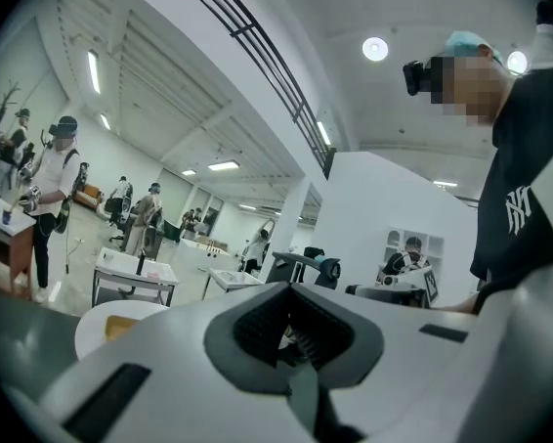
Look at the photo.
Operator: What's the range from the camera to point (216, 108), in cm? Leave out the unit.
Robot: 179.1
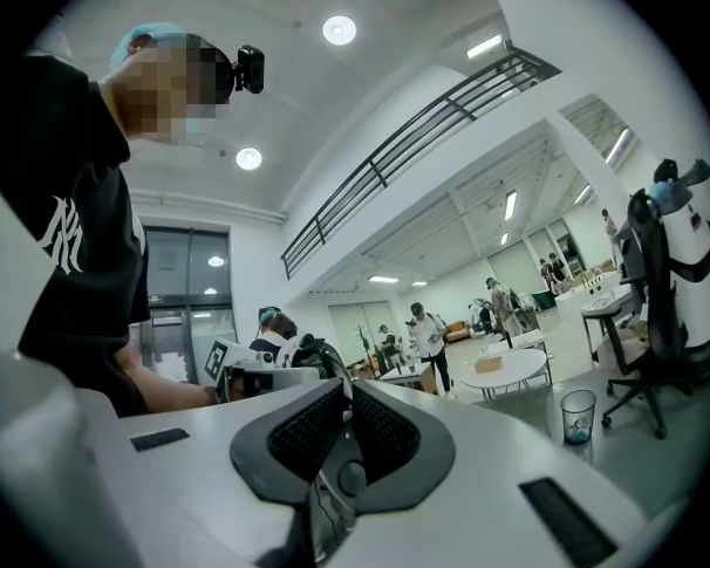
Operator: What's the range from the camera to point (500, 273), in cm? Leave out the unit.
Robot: 552.1
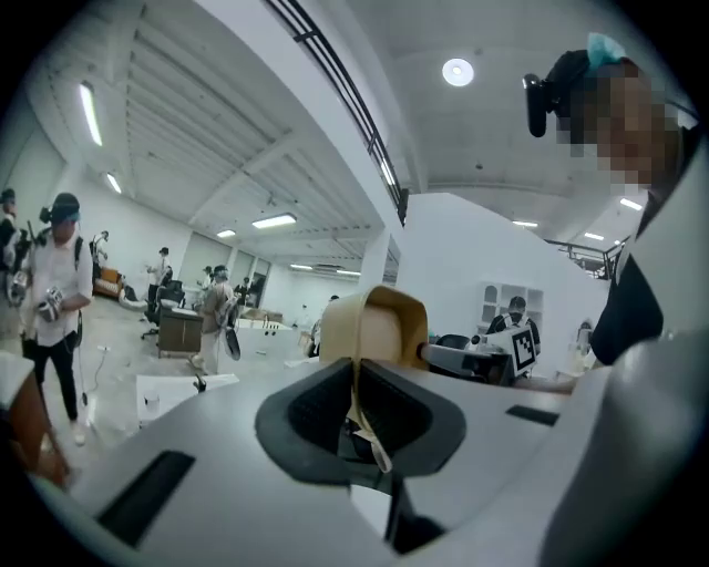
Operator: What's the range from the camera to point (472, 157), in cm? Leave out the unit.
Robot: 341.2
